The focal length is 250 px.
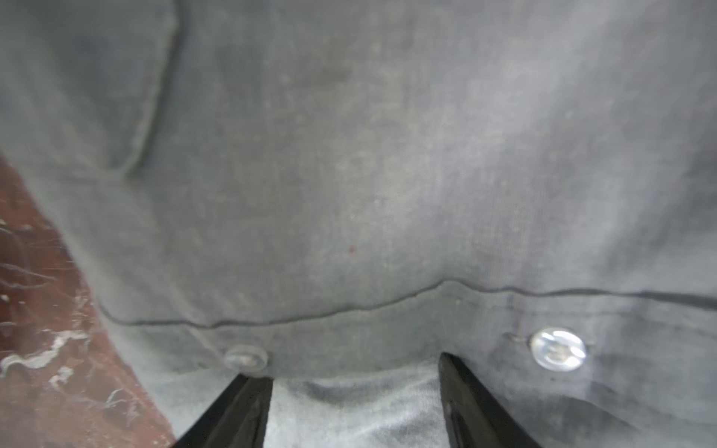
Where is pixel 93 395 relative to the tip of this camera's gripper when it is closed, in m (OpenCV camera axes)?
(-0.186, 0.063, 0.084)

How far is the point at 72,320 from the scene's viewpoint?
15.1 cm

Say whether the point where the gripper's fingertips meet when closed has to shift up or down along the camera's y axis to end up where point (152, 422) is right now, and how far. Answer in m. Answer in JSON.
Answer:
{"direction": "down", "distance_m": 0.080}

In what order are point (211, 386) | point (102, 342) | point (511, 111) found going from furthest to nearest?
point (102, 342)
point (211, 386)
point (511, 111)

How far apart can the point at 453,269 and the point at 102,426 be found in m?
0.285

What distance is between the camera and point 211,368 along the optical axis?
99 millimetres

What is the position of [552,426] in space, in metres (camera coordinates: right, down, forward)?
(0.071, 0.068, 0.090)

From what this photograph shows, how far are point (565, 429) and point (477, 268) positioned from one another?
6.7 cm

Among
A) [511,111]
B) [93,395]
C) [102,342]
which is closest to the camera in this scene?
[511,111]

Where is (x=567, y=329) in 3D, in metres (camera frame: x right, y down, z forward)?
(0.068, 0.032, 0.082)

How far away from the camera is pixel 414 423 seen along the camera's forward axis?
10.2cm

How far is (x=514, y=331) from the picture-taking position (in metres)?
0.085

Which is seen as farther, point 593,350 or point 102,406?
point 102,406

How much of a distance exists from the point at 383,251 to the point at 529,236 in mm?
42

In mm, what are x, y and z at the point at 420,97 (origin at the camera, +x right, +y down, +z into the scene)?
(16, -29, 62)

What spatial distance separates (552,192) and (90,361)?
0.261m

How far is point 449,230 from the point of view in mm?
76

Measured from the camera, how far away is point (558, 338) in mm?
82

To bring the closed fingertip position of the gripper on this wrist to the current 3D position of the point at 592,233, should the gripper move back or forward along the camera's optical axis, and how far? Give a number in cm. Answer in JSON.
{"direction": "back", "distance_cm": 2.7}

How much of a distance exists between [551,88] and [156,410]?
0.258m

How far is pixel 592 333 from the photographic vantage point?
8.3 centimetres

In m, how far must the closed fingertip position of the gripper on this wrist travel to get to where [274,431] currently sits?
0.047

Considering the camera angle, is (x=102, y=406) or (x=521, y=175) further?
(x=102, y=406)

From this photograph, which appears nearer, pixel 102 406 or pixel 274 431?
pixel 274 431

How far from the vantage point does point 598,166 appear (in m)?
0.060

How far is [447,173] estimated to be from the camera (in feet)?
0.223
